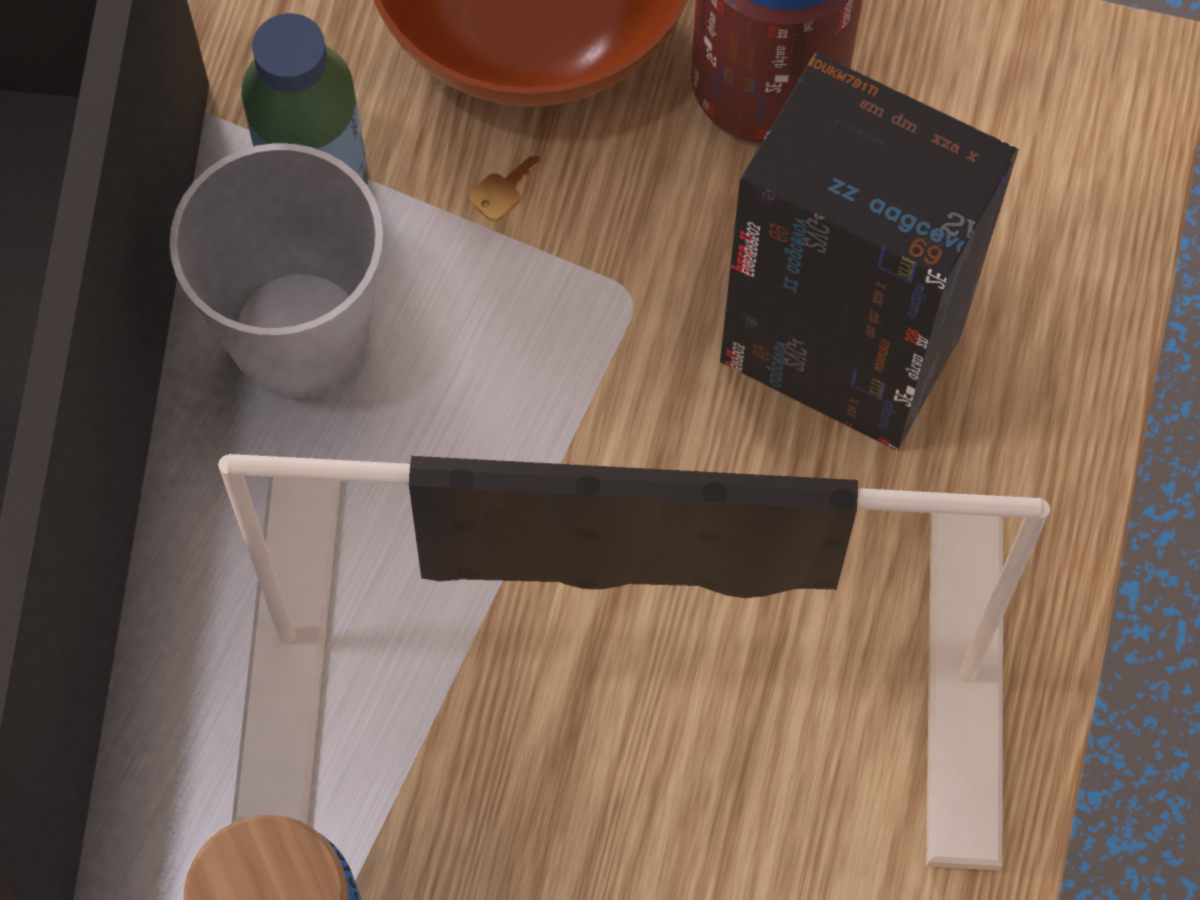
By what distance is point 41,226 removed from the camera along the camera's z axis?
122.4cm

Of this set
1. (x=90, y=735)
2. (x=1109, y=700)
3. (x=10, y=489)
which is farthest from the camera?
(x=1109, y=700)

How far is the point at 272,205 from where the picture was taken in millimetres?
1167

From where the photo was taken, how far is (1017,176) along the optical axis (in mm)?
1239

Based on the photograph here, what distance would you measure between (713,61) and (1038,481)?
0.759 feet

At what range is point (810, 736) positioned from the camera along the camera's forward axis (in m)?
1.142

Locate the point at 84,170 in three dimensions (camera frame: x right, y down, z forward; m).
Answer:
(-0.198, -0.107, 1.047)

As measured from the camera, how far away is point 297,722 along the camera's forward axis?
1130 millimetres

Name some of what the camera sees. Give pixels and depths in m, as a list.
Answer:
- key (501, 191): 1.232 m
- box (859, 248): 1.040 m

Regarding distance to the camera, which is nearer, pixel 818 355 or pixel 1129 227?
pixel 818 355

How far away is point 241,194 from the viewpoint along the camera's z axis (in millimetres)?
1152

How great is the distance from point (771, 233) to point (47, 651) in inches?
12.62

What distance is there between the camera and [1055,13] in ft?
4.167

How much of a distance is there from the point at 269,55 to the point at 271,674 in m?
0.256

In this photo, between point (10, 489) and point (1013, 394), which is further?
point (1013, 394)

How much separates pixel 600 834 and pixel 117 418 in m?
0.262

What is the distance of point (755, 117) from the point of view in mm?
1216

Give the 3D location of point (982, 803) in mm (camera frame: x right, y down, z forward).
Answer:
(157, 145, 1119)
